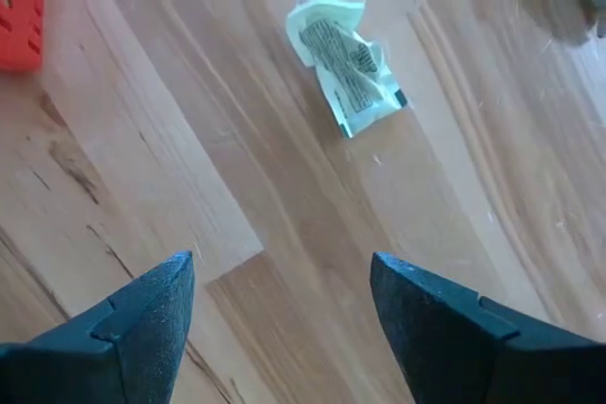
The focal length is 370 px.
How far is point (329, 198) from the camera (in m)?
0.166
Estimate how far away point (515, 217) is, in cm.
17.2
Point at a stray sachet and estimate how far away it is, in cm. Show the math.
Pixel: (357, 82)
Edges: (317, 75), (375, 42)
Apparent size = √((375 − 317)² + (75 − 42)²) = 67 px
True size ≈ 2.8 cm
Distance from the camera = focal length × true size ÷ apparent size = 370 × 2.8 ÷ 67 = 15.5 cm
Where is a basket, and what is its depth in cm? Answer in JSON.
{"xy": [3, 27], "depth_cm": 11.7}
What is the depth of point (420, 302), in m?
0.080
